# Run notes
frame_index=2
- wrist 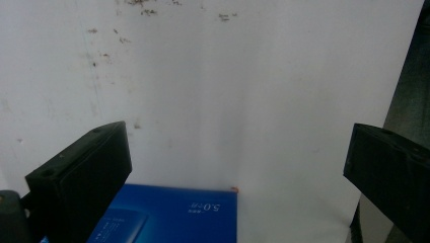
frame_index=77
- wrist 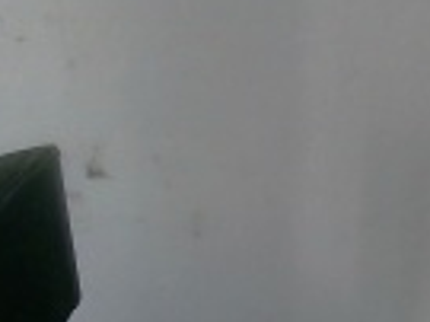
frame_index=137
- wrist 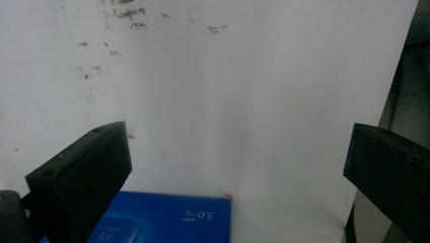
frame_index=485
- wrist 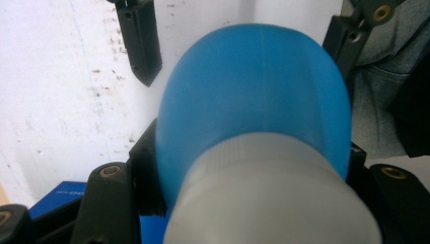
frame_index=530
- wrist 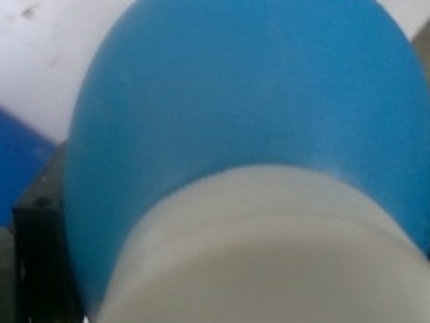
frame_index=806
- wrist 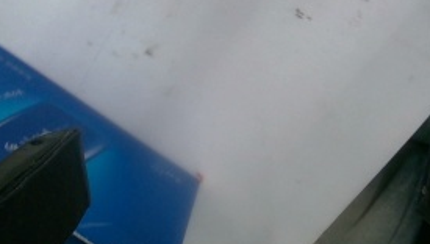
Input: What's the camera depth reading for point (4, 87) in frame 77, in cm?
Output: About 25.7 cm.
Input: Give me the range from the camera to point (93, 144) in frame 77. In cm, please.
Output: Roughly 25.7 cm.
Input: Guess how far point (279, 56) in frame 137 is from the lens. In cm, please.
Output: Depth: 19.9 cm.
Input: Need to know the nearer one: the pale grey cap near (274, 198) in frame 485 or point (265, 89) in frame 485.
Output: The pale grey cap near (274, 198) in frame 485, I think.
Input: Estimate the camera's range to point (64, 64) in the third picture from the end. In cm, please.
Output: The camera is 28.0 cm from point (64, 64) in the third picture from the end.
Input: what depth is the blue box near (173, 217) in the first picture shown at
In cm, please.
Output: Somewhere near 22.9 cm.
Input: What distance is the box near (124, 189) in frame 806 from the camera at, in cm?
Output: 25.9 cm.
